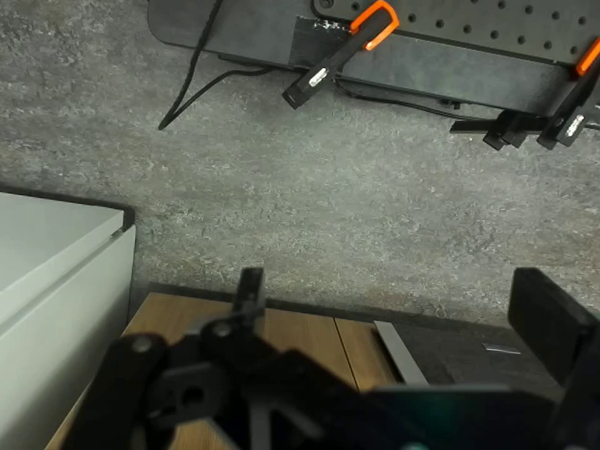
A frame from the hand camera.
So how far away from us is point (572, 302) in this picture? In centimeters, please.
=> Roughly 12.9 cm.
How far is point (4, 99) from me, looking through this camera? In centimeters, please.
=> Roughly 110.1 cm.
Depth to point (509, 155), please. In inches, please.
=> Roughly 48.1 in.
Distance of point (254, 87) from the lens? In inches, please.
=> Roughly 44.8 in.
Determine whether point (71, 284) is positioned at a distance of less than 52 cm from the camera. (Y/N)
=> N.
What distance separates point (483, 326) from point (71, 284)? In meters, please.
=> Roughly 1.084 m.
